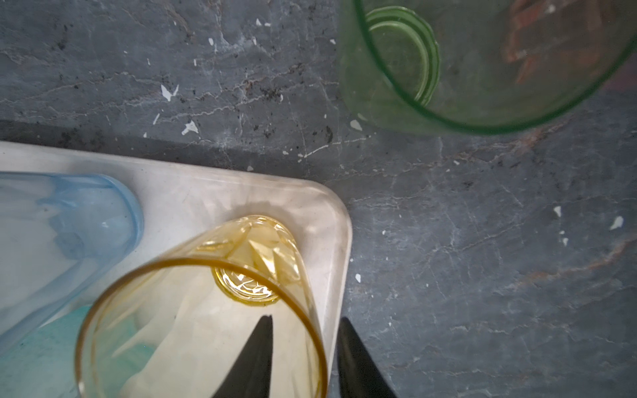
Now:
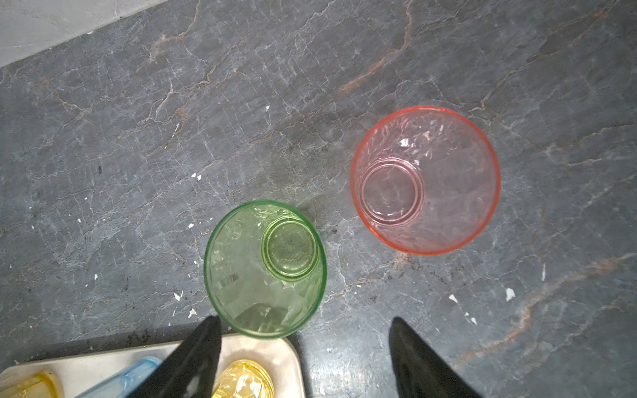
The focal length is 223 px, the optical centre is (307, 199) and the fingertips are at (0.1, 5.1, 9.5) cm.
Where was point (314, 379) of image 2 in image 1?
[352, 262]
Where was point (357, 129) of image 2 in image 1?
out of view
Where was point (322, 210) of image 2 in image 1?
[455, 27]
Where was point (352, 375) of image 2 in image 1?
[401, 267]
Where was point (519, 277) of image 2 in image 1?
[635, 207]
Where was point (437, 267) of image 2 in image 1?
[561, 167]
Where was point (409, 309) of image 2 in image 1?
[503, 210]
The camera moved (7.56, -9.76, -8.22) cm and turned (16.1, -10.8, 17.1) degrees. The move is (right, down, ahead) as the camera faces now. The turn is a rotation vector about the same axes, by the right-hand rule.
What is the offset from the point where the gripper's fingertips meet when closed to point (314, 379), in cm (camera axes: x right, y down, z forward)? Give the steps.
Match in image 1: (352, 262)
Lens distortion: small
Corrected for the turn = (352, 262) rotated by (-16.1, 10.8, -17.1) degrees = (438, 317)
Disparity in x = 438 - 314 = 124 px
Pixels from centre = 438 - 307 = 131 px
Depth = (focal length * move right - pixels from centre * move ahead) / disparity = (223 * 7.56 - 131 * (-8.22)) / 124 = (1685.88 - (-1076.82)) / 124 = 2762.7 / 124 = 22.3 cm
Right of the camera: about 0.7 cm
Down from the camera: about 16.8 cm
Offset = (right, down, depth) - fingertips = (0.7, 16.8, 22.3) - (0.1, 5.1, 9.5) = (0.6, 11.7, 12.8) cm
Is that point where the fingertips would close? no
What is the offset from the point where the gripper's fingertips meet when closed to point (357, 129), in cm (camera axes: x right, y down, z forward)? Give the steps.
Match in image 1: out of view, so can't triangulate
Estimated depth: about 23.1 cm
Right of the camera: about 5.2 cm
Down from the camera: about -6.7 cm
Offset = (right, down, depth) - fingertips = (5.2, -6.7, 23.1) - (0.1, 5.1, 9.5) = (5.1, -11.8, 13.6) cm
Is that point where the fingertips would close? no
